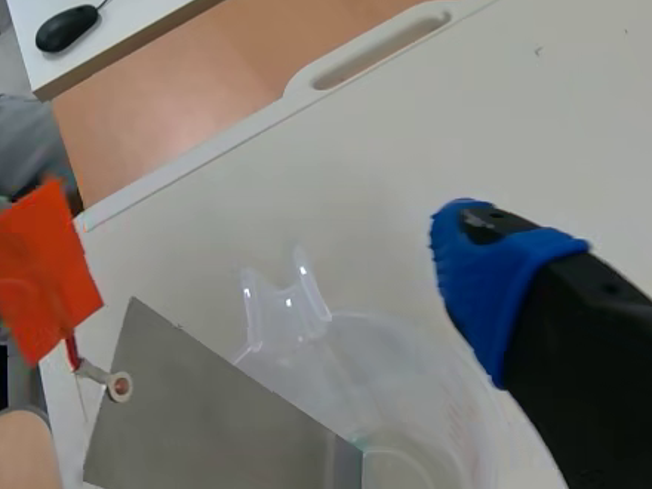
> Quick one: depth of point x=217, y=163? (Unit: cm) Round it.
Its depth is about 36 centimetres.
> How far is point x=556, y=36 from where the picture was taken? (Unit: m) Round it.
Roughly 0.35 metres from the viewpoint.
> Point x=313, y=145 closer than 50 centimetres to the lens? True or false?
true
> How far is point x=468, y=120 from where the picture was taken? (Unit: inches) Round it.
Point x=468, y=120 sits about 13 inches away.
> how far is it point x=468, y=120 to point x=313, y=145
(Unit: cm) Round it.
My estimate is 9 centimetres.
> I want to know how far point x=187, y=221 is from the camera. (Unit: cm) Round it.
Roughly 34 centimetres.
